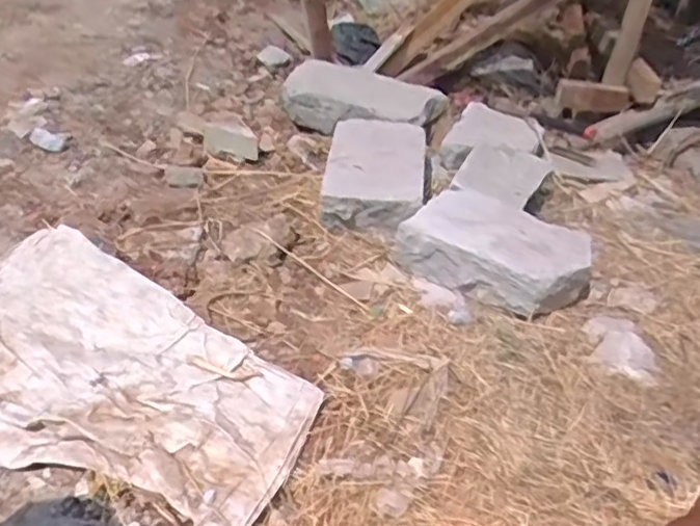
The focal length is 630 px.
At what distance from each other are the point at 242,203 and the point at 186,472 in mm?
671

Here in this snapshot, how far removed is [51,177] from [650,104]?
1612 mm

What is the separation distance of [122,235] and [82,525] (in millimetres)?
605

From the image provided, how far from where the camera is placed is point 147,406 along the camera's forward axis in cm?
90.0

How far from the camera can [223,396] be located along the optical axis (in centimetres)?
90.0

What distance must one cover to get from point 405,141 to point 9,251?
0.861 metres

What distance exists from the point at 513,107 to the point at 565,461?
4.112 ft

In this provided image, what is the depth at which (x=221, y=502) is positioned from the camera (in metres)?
0.789

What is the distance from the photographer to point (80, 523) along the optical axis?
781 millimetres

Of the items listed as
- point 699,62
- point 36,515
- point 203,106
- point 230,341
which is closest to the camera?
point 36,515

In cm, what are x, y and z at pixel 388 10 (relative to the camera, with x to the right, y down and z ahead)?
(15.4, -99.3, 247.0)

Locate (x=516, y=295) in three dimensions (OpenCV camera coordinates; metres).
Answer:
(0.288, 0.057, 1.083)

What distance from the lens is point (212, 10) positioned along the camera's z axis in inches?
99.14

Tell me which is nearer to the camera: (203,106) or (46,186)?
(46,186)

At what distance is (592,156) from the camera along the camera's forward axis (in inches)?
64.39

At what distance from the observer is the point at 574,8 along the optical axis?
2.127 m

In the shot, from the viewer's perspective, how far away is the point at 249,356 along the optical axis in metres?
0.955

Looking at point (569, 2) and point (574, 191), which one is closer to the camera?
point (574, 191)

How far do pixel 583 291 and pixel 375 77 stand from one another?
2.656 feet

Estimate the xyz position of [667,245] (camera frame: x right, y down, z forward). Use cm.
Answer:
(68.1, -3.7, 134.5)

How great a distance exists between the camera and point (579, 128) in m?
1.668

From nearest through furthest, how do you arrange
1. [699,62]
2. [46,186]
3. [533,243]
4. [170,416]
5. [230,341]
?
[170,416] → [230,341] → [533,243] → [46,186] → [699,62]

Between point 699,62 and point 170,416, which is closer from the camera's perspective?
point 170,416
